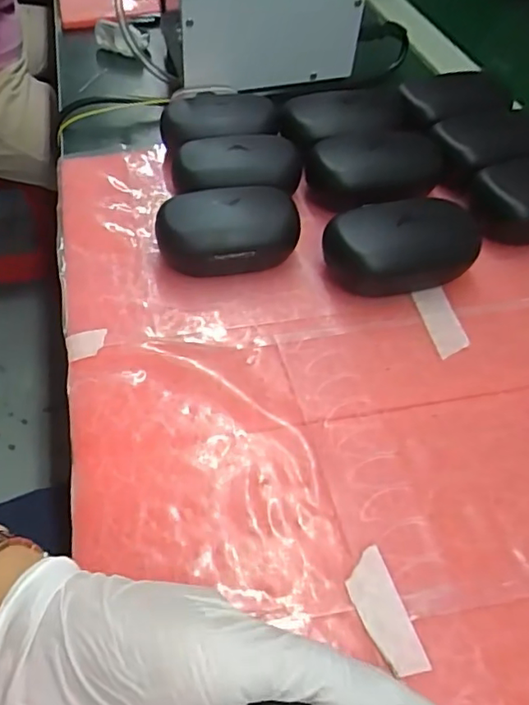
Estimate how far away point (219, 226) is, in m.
0.34
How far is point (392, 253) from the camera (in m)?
0.32
